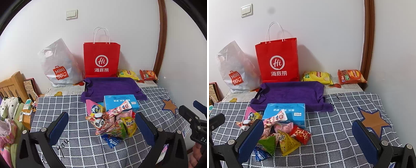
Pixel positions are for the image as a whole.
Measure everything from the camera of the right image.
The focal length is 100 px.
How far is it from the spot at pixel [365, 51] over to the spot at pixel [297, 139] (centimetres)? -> Straight line: 68.8 cm.
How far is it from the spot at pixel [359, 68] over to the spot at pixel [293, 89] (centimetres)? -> Straight line: 51.9 cm.
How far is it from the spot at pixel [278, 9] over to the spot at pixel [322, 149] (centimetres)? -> Straight line: 73.4 cm.
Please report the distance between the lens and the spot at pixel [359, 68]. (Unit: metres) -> The camera is 0.736 m from the spot at pixel [359, 68].
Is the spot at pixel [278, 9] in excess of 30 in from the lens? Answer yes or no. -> No
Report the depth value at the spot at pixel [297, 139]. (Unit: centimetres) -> I'd say 30.1 cm.
